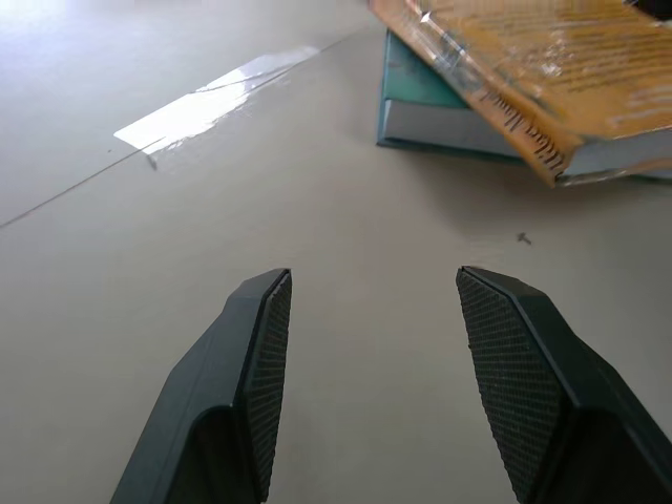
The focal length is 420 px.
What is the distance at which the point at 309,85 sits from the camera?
24.7 centimetres

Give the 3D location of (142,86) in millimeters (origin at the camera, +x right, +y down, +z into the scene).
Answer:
(-113, -98, 239)

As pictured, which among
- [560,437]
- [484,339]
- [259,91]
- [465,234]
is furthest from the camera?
[259,91]

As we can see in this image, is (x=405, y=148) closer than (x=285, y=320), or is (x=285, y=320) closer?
(x=285, y=320)

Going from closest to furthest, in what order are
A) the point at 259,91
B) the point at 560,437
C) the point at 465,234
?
the point at 560,437
the point at 465,234
the point at 259,91

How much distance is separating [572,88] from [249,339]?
7.14 inches

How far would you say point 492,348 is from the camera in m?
0.082

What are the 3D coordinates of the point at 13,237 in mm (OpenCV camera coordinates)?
(-134, -7, 169)

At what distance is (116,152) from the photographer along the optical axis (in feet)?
0.667

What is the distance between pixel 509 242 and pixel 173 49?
239mm

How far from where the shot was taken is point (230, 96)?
238 millimetres

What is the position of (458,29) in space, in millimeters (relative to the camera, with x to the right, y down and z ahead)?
(63, -116, 211)

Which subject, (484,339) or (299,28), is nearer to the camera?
(484,339)

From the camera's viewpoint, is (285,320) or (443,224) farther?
(443,224)

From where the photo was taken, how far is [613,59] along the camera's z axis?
0.202 m

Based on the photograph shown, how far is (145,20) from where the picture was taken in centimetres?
28.9

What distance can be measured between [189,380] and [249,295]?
2.1 cm

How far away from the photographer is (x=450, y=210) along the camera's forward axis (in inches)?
7.24

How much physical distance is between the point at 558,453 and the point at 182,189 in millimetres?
177

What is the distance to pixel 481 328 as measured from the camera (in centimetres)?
8.9

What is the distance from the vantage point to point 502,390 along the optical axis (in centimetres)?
7.7

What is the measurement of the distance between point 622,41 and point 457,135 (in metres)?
0.108
